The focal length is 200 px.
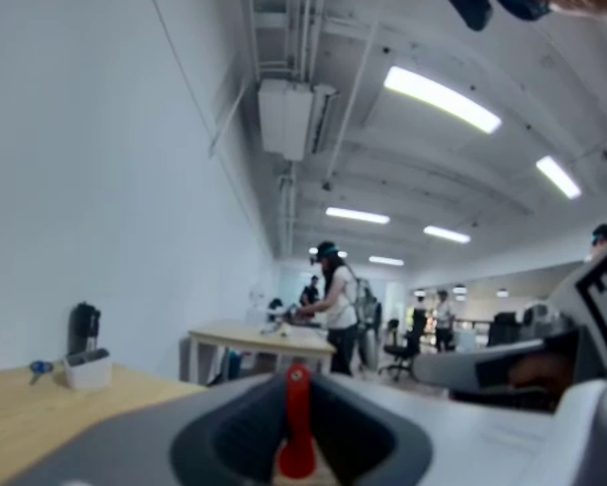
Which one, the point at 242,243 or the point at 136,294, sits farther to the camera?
the point at 242,243

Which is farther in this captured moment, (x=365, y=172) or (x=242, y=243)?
(x=365, y=172)

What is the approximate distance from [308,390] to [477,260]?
6.407 m

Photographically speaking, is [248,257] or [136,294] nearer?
[136,294]

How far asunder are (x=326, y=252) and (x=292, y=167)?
1.695m

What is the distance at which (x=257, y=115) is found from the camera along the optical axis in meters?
2.439

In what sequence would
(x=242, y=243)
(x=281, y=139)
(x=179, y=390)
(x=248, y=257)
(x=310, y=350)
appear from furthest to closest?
(x=248, y=257)
(x=242, y=243)
(x=281, y=139)
(x=310, y=350)
(x=179, y=390)

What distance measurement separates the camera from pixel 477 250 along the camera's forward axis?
4.575m

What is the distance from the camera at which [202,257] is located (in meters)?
1.470

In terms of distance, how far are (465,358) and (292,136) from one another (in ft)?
8.083

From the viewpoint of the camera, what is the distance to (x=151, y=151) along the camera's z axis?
768mm

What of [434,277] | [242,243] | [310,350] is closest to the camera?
[310,350]

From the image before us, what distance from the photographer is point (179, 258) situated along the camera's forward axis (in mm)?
1113

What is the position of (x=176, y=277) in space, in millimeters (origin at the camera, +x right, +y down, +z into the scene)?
(-777, 191, 1082)

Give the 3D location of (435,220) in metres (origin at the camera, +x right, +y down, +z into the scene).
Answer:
(3.412, -0.677, 4.766)

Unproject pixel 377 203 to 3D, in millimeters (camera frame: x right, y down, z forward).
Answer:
(1700, -951, 4568)

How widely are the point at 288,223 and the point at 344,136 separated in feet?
6.755

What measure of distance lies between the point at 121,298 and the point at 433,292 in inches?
237.92

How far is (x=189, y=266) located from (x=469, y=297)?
6.390 metres

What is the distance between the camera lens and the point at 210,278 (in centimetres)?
165.4

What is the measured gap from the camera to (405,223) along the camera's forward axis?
5220 millimetres

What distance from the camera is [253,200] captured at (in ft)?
10.322

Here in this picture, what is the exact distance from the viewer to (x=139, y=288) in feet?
2.444
